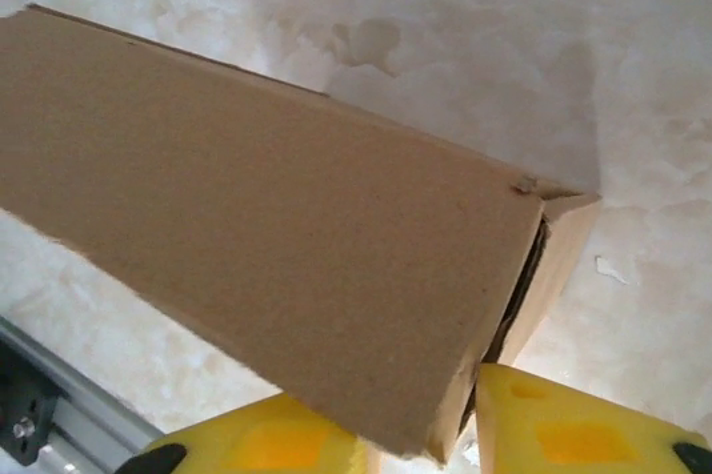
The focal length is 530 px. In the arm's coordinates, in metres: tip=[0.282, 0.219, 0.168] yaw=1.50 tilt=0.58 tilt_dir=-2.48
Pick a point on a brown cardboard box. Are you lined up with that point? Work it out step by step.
Brown cardboard box: at (356, 256)
Going straight down, the gripper lands at: (564, 261)
Gap right in the picture ≈ -0.006 m
Gap up in the picture ≈ 0.026 m
Picture right, in the arm's axes = (cos(yaw), sin(yaw)) = (cos(1.50), sin(1.50)) = (0.071, 0.997)
Picture up, in the arm's axes = (-sin(yaw), cos(yaw)) = (-0.997, 0.071)
Move = gap right * picture right + gap up * picture up = -0.006 * (0.071, 0.997) + 0.026 * (-0.997, 0.071) = (-0.026, -0.004) m
Target = tip + move = (0.282, 0.219) + (-0.026, -0.004) = (0.256, 0.215) m
Distance to move = sqrt((-0.026)^2 + (-0.004)^2) = 0.026 m
Lined up (within 0.02 m)? 0.026 >= 0.02, so no
